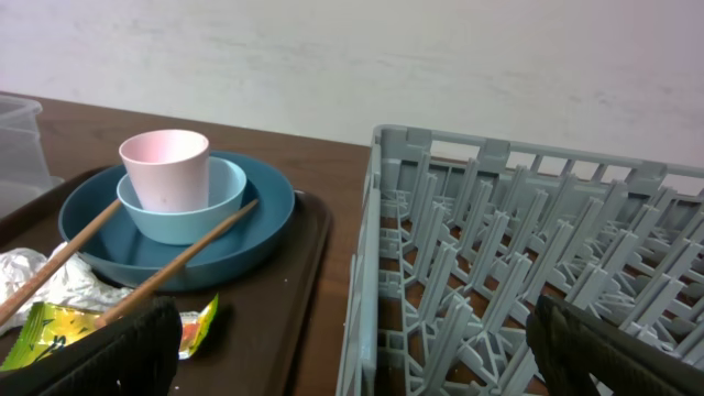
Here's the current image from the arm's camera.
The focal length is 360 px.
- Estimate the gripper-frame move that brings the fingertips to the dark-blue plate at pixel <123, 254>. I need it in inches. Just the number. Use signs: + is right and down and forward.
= (-8.1, 4.4, 7.8)
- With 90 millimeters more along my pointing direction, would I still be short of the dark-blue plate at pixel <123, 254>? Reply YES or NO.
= YES
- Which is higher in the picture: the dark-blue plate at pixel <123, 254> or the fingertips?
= the dark-blue plate at pixel <123, 254>
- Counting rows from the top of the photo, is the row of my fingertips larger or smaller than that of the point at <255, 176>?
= larger
